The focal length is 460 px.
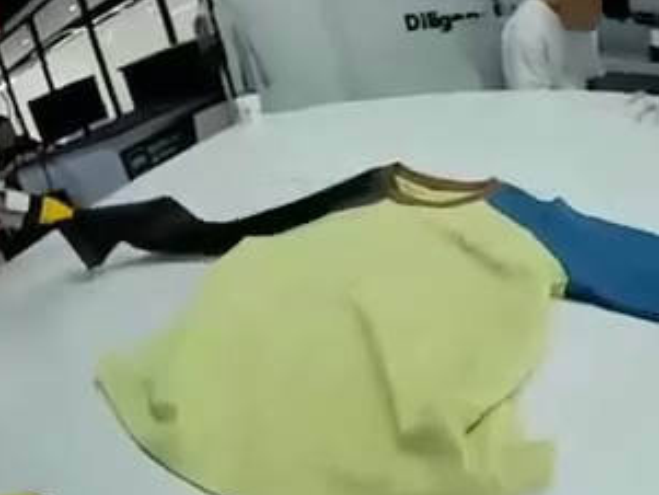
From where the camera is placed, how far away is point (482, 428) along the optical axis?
0.744 ft

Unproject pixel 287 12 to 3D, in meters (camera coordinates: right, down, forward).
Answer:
(-0.206, -1.441, 2.562)

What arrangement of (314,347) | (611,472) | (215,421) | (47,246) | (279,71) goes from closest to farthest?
1. (611,472)
2. (215,421)
3. (314,347)
4. (47,246)
5. (279,71)

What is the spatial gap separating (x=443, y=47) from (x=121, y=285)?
2615mm

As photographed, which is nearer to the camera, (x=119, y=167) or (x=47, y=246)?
(x=47, y=246)

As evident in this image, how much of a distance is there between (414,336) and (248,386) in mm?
120

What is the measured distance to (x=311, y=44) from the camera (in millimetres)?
2641

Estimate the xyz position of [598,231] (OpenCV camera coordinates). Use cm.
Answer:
(26.1, -2.2, 39.4)

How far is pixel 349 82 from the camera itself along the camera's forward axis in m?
2.795

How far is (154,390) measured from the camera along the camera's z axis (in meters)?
0.311

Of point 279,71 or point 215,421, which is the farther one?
point 279,71

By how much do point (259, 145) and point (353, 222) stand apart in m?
0.553

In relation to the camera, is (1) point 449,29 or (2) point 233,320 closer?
(2) point 233,320

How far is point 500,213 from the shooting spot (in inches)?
17.99

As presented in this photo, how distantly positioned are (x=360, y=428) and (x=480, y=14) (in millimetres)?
2752

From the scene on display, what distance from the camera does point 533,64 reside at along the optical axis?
1.287 m

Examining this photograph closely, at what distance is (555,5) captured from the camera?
1215mm

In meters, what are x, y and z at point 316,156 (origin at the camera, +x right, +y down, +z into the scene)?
(-0.021, -0.160, 0.806)

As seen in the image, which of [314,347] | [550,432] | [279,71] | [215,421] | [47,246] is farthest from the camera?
[279,71]

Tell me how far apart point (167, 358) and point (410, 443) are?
21.1 cm

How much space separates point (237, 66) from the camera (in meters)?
2.662

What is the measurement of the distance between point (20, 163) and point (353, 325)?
131.07 inches

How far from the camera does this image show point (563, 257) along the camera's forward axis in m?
0.361
